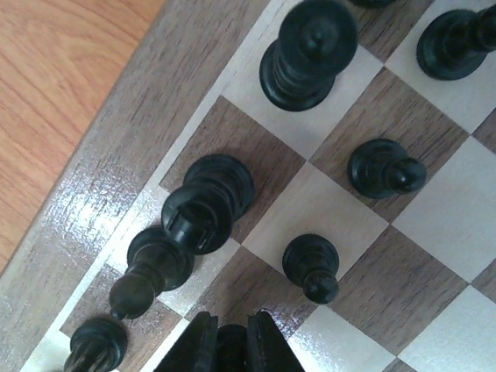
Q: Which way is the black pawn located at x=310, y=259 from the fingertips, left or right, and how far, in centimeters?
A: Estimate: 2 cm right.
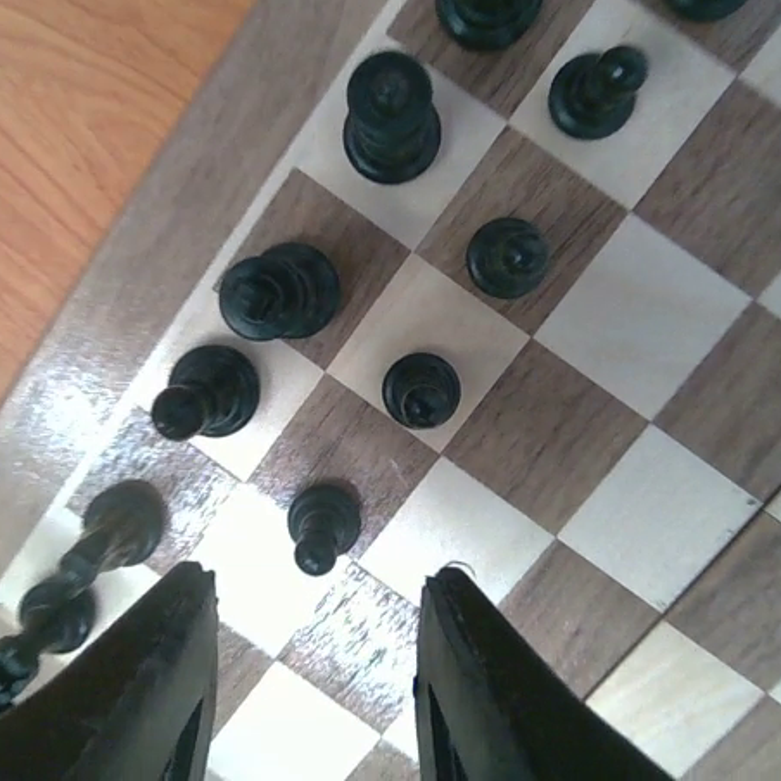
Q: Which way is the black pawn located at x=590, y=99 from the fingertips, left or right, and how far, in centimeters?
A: Estimate: 5 cm right.
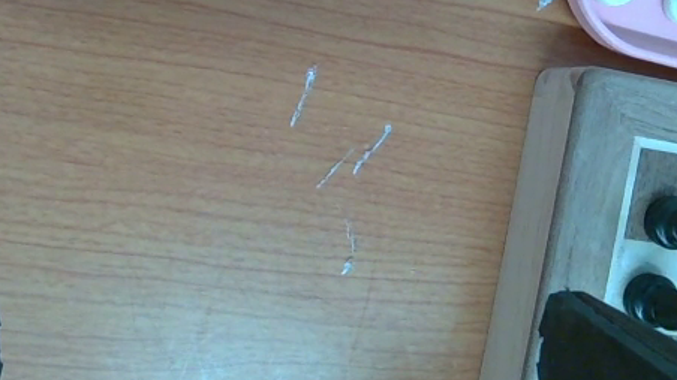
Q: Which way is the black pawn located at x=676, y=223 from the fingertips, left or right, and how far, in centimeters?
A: Estimate: 13 cm right.
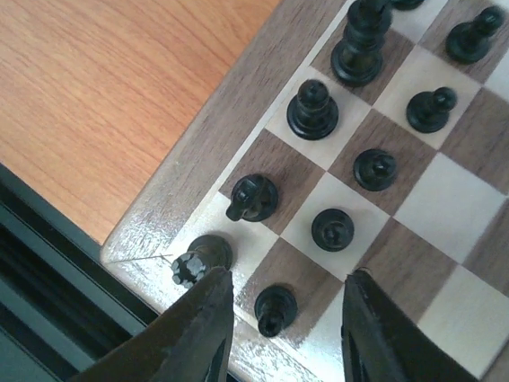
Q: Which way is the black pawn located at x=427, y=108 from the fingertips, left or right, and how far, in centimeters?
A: Estimate: 5 cm right.
